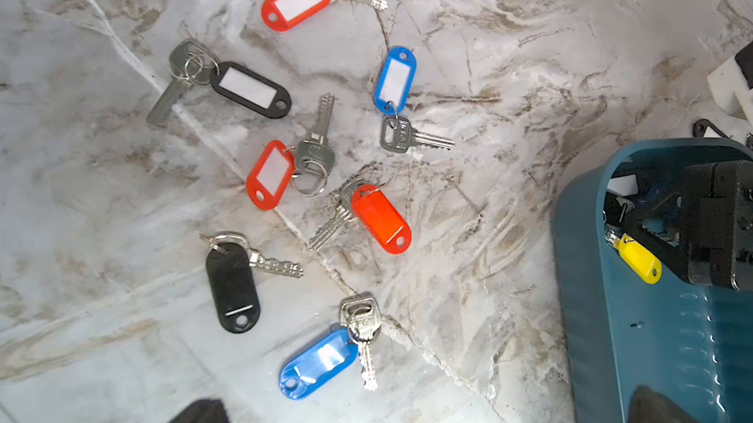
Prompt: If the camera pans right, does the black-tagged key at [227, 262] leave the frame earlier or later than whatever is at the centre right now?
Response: earlier

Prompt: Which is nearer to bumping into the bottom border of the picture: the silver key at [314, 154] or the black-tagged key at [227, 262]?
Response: the black-tagged key

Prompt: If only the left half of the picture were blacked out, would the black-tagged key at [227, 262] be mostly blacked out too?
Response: yes

